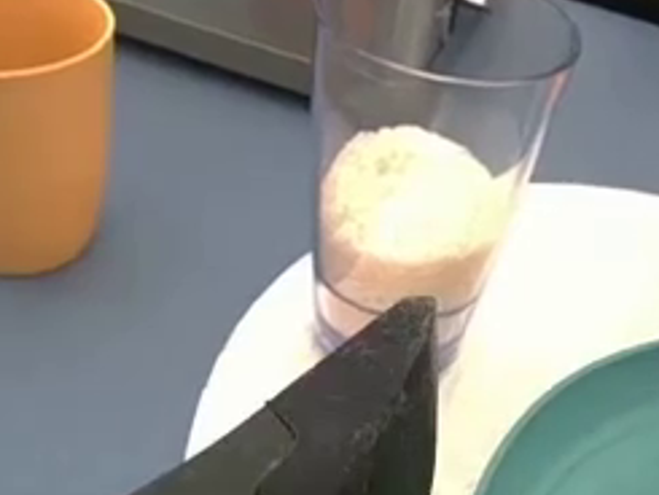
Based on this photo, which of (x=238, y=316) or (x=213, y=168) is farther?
(x=213, y=168)

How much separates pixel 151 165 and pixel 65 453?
0.167 m

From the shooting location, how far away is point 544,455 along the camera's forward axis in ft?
0.975

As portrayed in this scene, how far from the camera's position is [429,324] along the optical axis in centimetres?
9.8

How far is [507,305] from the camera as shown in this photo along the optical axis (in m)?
0.391

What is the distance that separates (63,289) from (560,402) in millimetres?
206

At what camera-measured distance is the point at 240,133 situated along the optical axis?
473mm

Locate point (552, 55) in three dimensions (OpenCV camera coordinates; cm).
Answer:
(7.2, -6.2, 27.3)

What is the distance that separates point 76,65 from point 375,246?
0.400 ft

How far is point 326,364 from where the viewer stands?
85 millimetres

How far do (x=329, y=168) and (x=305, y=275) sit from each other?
0.109 metres

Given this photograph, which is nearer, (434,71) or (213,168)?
(434,71)

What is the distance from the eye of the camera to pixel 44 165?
339mm

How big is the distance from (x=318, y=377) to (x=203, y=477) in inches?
0.77

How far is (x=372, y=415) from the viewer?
0.074m

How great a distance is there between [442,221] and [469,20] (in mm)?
77

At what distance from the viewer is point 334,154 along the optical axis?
282mm

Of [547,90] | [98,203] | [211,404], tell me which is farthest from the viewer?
[98,203]

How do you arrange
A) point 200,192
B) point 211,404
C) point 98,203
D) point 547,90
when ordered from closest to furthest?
point 547,90, point 211,404, point 98,203, point 200,192

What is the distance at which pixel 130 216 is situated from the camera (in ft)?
1.361

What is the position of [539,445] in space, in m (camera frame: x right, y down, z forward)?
(0.072, 0.068, 0.294)

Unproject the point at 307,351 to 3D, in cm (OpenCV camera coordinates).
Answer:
(-0.7, 4.1, 35.9)

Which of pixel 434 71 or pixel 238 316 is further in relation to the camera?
pixel 238 316
